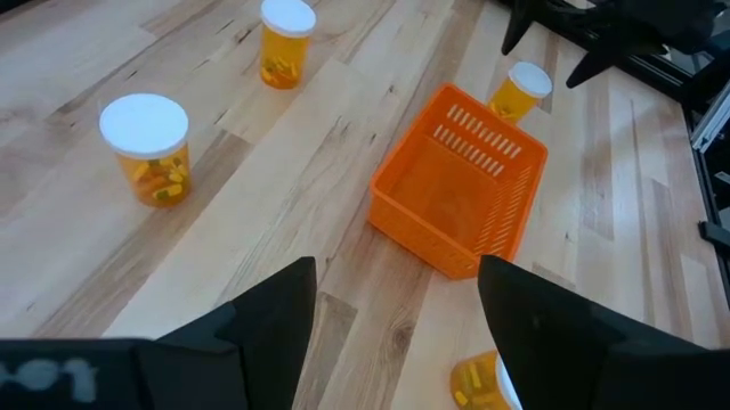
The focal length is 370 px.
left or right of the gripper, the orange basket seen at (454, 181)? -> Right.
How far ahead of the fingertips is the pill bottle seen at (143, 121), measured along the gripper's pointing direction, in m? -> 0.118 meters.
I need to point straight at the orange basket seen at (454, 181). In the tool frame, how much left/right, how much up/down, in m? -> 0.072 meters to the right; 0.041 meters down.
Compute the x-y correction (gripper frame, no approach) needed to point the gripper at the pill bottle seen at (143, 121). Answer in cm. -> 14.0 centimeters to the left; 3.1 centimeters up.
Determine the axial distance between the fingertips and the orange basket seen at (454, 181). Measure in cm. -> 24.5 centimeters.
